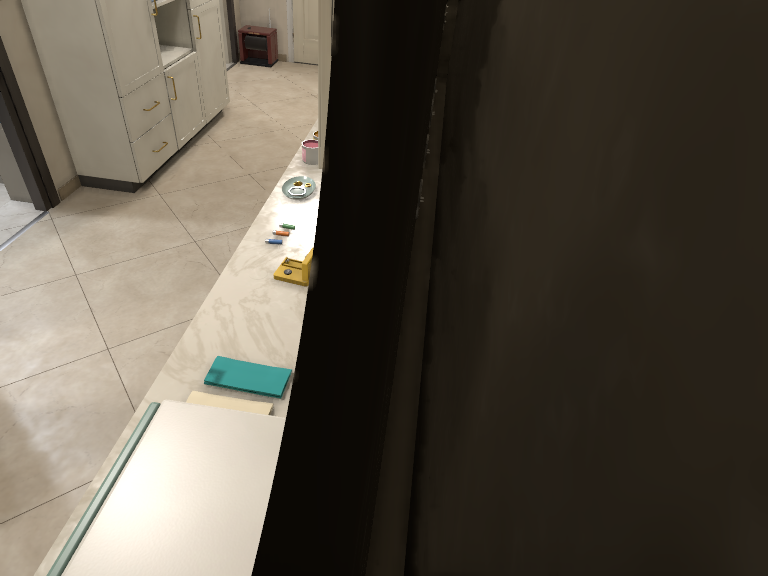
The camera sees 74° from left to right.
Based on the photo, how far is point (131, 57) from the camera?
9.304 feet

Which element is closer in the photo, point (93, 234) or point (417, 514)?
point (417, 514)

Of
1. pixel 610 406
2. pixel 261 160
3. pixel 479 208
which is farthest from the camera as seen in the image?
pixel 261 160

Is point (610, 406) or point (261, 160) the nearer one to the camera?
point (610, 406)

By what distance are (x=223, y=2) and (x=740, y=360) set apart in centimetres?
582.7

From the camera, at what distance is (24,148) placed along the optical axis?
2.719m

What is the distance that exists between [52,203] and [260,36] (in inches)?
128.57

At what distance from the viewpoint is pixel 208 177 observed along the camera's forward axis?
341.8cm

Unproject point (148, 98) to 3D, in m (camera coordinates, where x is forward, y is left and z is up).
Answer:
(3.062, 1.417, 1.140)

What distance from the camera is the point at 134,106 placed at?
2.930 metres

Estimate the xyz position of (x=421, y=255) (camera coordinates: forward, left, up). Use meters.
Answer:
(2.910, -0.214, 0.186)

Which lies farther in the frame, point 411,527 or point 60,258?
point 60,258

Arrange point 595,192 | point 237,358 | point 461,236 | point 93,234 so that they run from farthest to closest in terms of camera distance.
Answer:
point 93,234, point 461,236, point 237,358, point 595,192

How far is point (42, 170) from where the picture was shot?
112.34 inches

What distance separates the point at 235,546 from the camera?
59.9cm

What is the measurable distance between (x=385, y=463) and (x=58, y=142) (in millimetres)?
2656

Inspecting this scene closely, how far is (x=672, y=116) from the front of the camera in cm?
24.1

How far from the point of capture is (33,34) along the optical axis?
2.645m

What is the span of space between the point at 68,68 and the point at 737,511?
3.384m

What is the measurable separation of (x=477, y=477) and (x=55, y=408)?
6.282 ft

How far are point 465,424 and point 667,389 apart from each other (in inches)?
22.07

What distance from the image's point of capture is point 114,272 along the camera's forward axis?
2.576m

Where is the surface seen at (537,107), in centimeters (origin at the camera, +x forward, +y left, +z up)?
(55.4, -16.7, 19.6)
